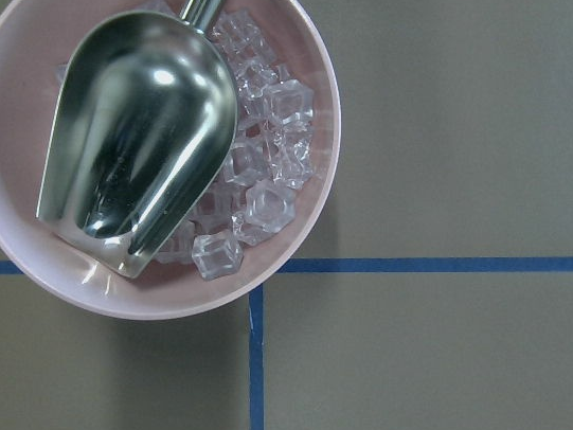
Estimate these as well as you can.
Q: pixel 189,155 vs pixel 284,412, which is further away
Reply in plain English.
A: From the camera's viewpoint, the farther of pixel 189,155 and pixel 284,412 is pixel 284,412.
Q: What distance is there between pixel 284,412 and pixel 113,222? Reply in plain English.
A: From pixel 284,412 to pixel 113,222 it is 179 millimeters.
Q: What is the distance between the camera and pixel 64,425? Reply in plain English.
A: From where the picture was taken, pixel 64,425 is about 345 millimeters away.
Q: Are the camera and pixel 404,275 separated by more than 500 millimeters? (Y/N)
A: N
Q: In this picture, how far from the camera is pixel 283,380? Reply in plain English.
A: Pixel 283,380 has a depth from the camera of 342 millimeters.
Q: What's the spatial distance between pixel 436,238 and pixel 64,425? Reply in plain English.
A: Measured point to point, pixel 436,238 and pixel 64,425 are 296 millimeters apart.
Q: What's the length of the vector from pixel 404,275 to pixel 283,380? Reply in plain English.
A: The direct distance between pixel 404,275 and pixel 283,380 works out to 112 millimeters.
